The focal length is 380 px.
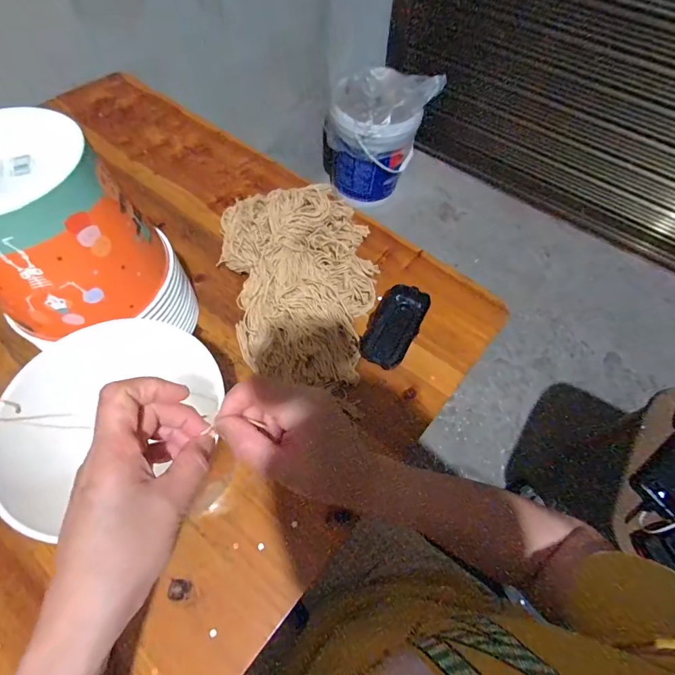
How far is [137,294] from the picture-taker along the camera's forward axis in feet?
1.189

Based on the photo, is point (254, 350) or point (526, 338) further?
point (526, 338)

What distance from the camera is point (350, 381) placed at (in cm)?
43.1

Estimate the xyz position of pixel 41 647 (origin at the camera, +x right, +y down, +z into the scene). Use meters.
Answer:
(-0.132, 0.138, 0.171)

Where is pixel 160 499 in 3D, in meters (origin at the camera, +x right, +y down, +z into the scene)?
(-0.099, 0.091, 0.214)

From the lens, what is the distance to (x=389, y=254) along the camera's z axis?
1.747 ft

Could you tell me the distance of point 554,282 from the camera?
1316 mm

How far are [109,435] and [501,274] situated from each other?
1.481 m

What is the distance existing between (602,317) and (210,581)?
132.2cm

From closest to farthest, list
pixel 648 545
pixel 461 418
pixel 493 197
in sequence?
1. pixel 648 545
2. pixel 461 418
3. pixel 493 197

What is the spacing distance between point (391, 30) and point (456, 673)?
1796 mm

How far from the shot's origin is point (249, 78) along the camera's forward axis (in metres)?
1.207

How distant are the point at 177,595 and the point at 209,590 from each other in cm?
2.7

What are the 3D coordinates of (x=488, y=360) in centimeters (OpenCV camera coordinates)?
(47.7, 7.1, 120.8)

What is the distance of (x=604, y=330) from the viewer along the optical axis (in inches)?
48.23

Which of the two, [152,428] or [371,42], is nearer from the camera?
[152,428]

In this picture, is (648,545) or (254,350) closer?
(254,350)

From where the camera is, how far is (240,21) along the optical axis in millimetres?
1091

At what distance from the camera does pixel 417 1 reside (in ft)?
4.092

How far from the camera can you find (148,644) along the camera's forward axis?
1.074 feet

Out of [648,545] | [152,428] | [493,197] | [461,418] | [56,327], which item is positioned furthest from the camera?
[493,197]

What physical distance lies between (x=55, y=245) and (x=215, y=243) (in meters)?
0.253

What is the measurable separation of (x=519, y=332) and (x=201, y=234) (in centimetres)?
109.6
